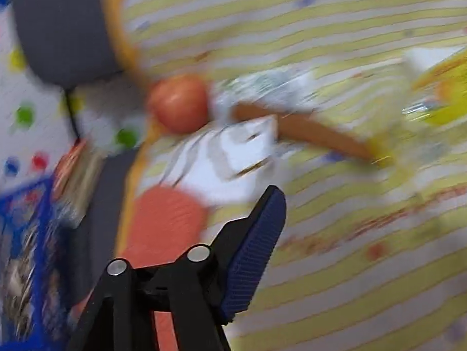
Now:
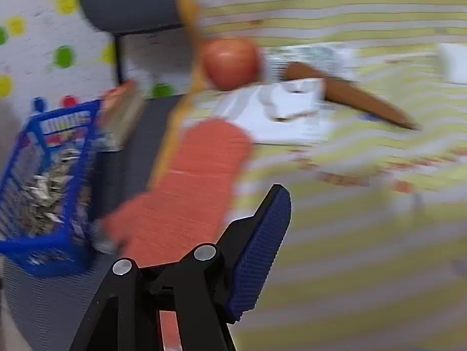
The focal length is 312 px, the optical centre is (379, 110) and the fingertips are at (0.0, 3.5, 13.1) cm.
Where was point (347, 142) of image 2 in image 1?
[308, 192]
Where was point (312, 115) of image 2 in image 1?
[265, 164]
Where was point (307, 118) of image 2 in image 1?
[259, 169]
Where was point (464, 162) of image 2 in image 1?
[447, 202]
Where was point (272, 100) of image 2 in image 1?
[222, 151]
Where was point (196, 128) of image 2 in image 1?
[147, 197]
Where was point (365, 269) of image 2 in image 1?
out of view
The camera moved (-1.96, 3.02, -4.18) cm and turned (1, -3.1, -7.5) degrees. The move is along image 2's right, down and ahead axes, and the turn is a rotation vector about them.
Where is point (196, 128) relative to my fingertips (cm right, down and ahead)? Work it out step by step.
Match in image 1: (147, 197)
Lens distortion: too large to triangulate
Depth by eye ≈ 23.7 cm
Right of the camera ≈ -15.9 cm
Down from the camera ≈ 1.6 cm
From the fingertips = (right, down, depth) − fingertips = (-15.9, 1.6, 23.7) − (0.0, 3.5, 13.1) = (-15.9, -1.9, 10.6) cm
If I closed now, would that point be between the fingertips? no
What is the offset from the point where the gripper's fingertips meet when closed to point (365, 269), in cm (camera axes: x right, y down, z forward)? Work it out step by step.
Match in image 1: out of view, so can't triangulate
Depth by eye ≈ 16.8 cm
Right of the camera ≈ -0.8 cm
Down from the camera ≈ 9.4 cm
From the fingertips = (right, down, depth) − fingertips = (-0.8, 9.4, 16.8) − (0.0, 3.5, 13.1) = (-0.8, 5.9, 3.7) cm
If I closed now, would that point be between the fingertips? no
